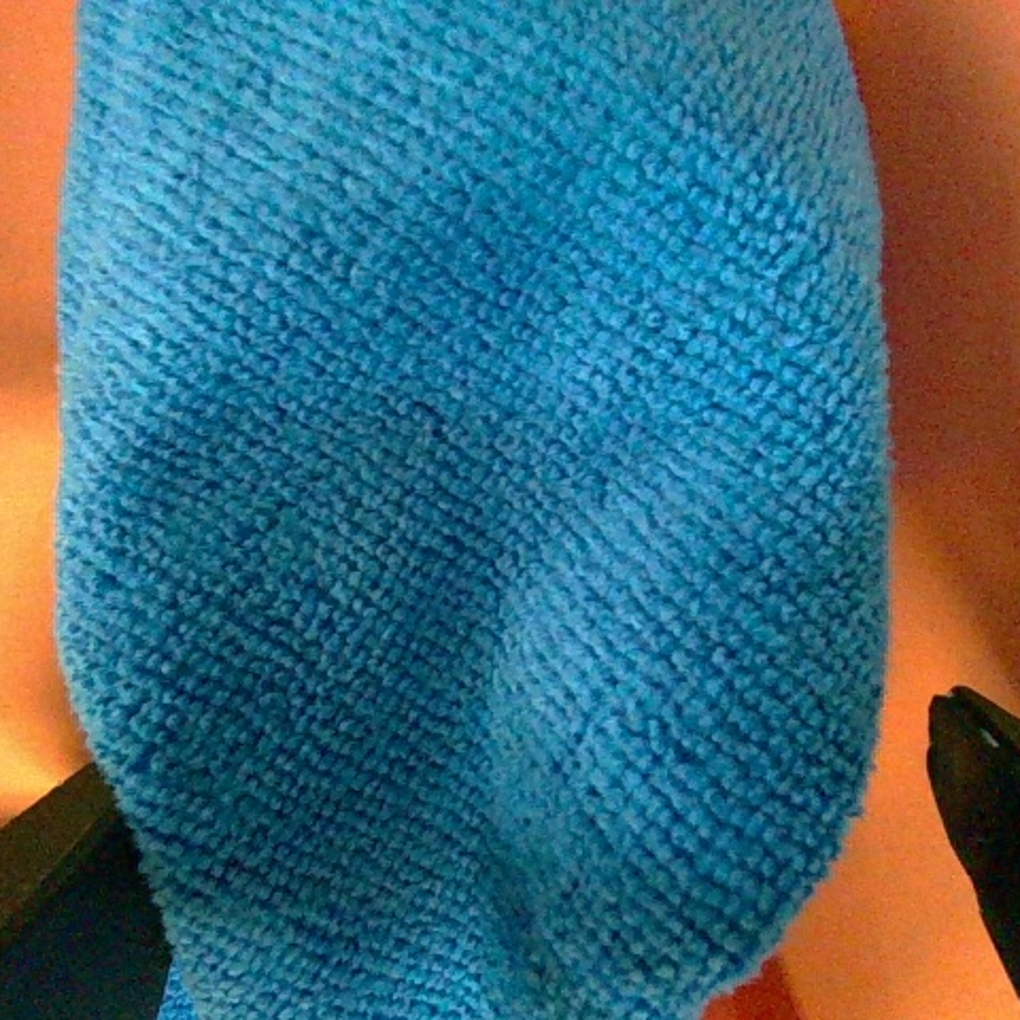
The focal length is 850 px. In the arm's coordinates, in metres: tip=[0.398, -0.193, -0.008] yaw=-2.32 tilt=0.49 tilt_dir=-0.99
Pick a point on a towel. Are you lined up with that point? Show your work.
Towel: pixel (470, 511)
Where the gripper would land: (557, 710)
Error right in the picture: about -0.013 m
Error up in the picture: about 0.024 m
Picture right, in the arm's axes = (cos(yaw), sin(yaw)) = (cos(-2.32), sin(-2.32)) = (-0.681, -0.732)
Picture up, in the arm's axes = (-sin(yaw), cos(yaw)) = (0.732, -0.681)
Move = error right * picture right + error up * picture up = -0.013 * (-0.681, -0.732) + 0.024 * (0.732, -0.681) = (0.026, -0.007) m
New position = tip + move = (0.398, -0.193) + (0.026, -0.007) = (0.424, -0.200) m
Distance to move = sqrt(0.026^2 + (-0.007)^2) = 0.027 m
Lined up (within 0.02 m)? 0.027 >= 0.02, so no
